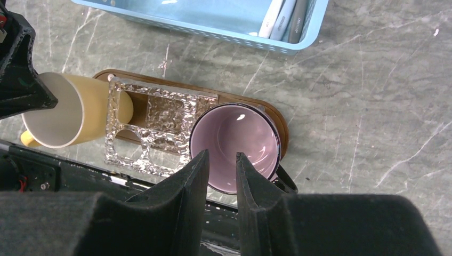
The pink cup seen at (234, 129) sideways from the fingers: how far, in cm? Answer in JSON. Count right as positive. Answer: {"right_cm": 1.1}
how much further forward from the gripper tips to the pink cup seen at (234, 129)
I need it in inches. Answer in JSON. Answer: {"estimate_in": 4.2}
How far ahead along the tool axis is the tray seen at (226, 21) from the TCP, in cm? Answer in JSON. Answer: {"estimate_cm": 23.4}
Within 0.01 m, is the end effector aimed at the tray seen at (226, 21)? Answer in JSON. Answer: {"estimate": false}
